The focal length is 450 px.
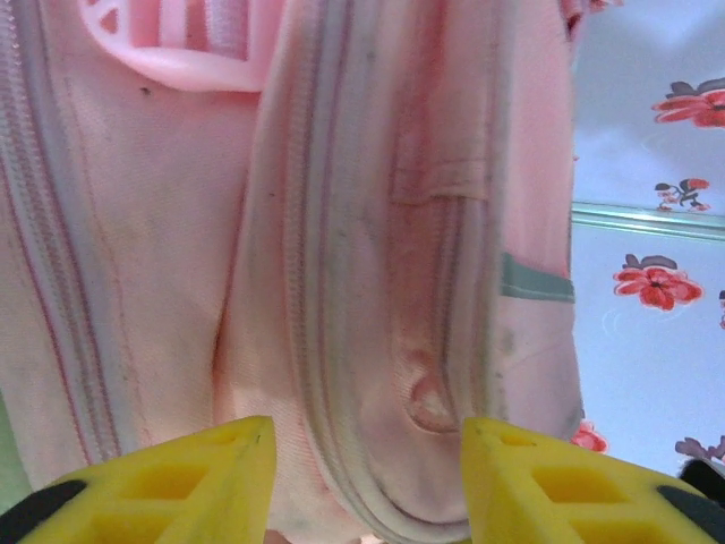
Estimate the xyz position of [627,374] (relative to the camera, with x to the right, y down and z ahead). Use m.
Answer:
(0.410, 0.160, 0.684)

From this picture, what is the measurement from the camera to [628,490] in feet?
0.206

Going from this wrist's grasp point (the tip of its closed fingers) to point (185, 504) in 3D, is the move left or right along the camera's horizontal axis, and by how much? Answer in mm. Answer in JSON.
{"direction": "left", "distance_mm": 25}

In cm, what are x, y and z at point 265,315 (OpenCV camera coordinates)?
(-2.4, 1.1, 11.1)

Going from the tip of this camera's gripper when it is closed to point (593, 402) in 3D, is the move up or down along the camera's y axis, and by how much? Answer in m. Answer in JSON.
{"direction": "down", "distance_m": 0.176}

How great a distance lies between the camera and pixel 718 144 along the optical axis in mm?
510

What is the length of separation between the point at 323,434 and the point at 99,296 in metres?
0.064

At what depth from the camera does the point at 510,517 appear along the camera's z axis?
2.56 inches

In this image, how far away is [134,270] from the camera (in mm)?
109

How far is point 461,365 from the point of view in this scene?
0.113 meters

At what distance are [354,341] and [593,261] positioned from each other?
2.476 ft

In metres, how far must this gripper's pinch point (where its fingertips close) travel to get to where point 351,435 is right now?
0.019

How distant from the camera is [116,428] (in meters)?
0.111

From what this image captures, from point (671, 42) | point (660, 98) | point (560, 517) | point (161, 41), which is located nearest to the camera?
point (560, 517)

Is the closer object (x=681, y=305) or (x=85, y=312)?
(x=85, y=312)

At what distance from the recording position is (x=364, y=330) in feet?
0.364

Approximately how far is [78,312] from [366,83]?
86 millimetres

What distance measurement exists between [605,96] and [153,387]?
54.7 centimetres

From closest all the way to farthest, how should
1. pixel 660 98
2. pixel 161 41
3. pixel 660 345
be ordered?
pixel 161 41 → pixel 660 98 → pixel 660 345

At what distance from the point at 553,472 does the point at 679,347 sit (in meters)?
0.749

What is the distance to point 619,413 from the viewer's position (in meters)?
0.675

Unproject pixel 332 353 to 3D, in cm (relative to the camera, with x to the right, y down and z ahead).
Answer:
(-0.7, 2.0, 10.7)

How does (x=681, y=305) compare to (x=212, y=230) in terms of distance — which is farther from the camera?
(x=681, y=305)

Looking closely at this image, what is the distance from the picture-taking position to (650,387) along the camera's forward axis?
667 mm

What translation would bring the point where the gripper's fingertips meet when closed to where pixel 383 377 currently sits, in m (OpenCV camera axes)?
(0.004, -0.002, 0.021)

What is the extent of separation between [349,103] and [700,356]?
0.763m

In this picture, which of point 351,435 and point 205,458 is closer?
point 205,458
